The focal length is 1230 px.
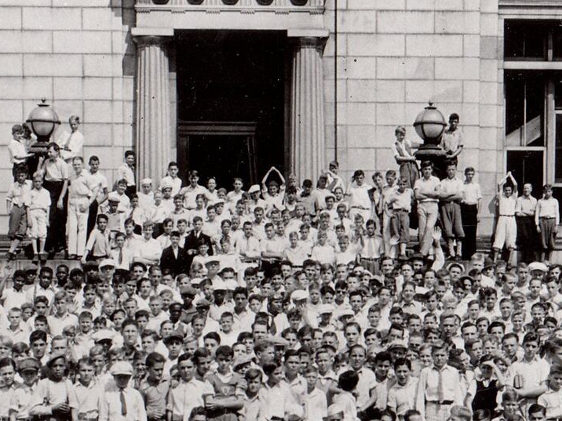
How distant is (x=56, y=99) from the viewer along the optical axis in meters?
23.4

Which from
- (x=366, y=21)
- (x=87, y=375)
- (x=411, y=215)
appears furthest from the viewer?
(x=366, y=21)

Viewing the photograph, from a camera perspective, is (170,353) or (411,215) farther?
(411,215)

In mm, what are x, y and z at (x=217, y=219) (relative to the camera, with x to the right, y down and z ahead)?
(-971, 133, 19252)

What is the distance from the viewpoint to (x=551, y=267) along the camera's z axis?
17.9 m

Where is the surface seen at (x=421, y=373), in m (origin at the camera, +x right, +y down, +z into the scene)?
(1.47, 1.70, 12.80)

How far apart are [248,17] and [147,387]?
1153cm

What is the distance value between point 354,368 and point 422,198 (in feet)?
20.4

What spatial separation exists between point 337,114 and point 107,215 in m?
5.75

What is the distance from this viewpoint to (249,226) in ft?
61.2

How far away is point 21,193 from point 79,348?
6.16 m

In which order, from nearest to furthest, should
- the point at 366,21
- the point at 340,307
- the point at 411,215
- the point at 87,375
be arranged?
the point at 87,375 → the point at 340,307 → the point at 411,215 → the point at 366,21

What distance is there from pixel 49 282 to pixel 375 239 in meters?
5.27

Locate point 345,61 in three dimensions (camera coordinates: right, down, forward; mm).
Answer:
(1222, -2814, 23203)

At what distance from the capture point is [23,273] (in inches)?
644

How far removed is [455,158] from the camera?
2006 cm

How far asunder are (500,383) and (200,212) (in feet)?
25.6

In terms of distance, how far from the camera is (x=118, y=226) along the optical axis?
64.8ft

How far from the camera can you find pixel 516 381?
43.5ft

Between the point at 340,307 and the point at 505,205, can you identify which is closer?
the point at 340,307

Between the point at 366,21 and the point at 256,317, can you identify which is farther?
the point at 366,21

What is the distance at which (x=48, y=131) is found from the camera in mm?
19552

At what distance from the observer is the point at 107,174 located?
2342 centimetres
